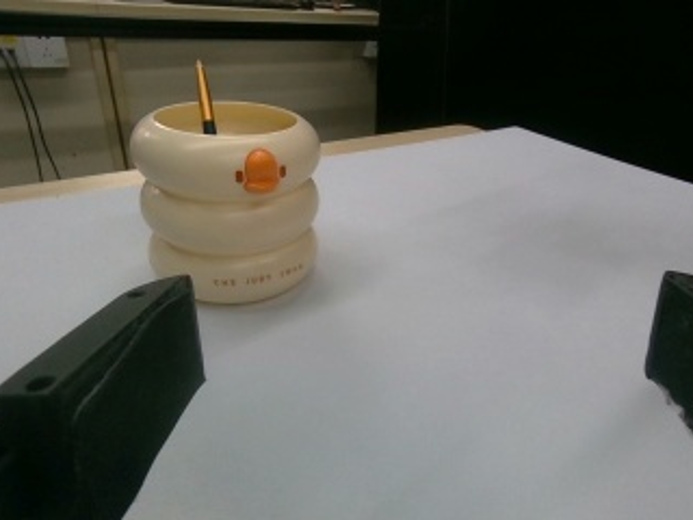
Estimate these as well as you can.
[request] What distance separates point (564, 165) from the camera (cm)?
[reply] 55 cm
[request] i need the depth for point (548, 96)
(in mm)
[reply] 1159 mm
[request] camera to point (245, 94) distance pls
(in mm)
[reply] 1601 mm
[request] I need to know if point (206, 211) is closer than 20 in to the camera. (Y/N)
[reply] Y
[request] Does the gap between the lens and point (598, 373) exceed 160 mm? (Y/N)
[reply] Y
